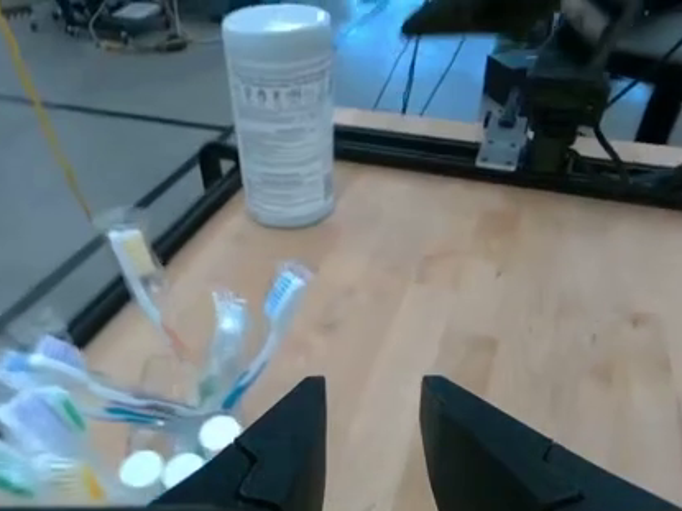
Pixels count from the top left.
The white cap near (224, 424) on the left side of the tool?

yes

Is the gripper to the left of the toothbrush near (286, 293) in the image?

no

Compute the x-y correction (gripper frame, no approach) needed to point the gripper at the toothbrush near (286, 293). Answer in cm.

Shift 3 cm left and 3 cm down.

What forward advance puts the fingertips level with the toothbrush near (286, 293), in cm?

Roughly 16 cm ahead of the tips.

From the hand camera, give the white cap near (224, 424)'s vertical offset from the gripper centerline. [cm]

11 cm down in the wrist view.

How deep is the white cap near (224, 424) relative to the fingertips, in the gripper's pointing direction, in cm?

15 cm more.

